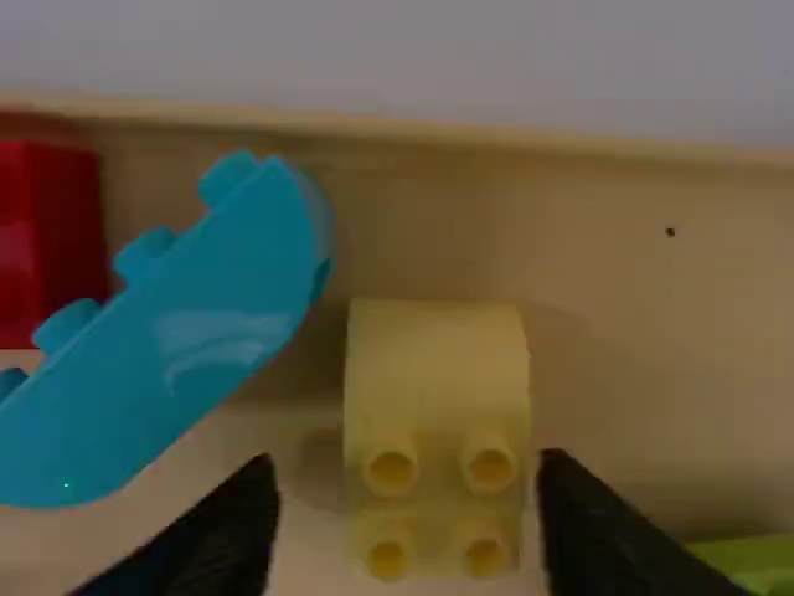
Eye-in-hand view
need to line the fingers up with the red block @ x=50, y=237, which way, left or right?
left
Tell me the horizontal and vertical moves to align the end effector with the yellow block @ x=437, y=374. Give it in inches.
0.2 inches to the right, 1.0 inches up
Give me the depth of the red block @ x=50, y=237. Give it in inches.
3.0 inches
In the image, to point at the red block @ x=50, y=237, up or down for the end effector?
up
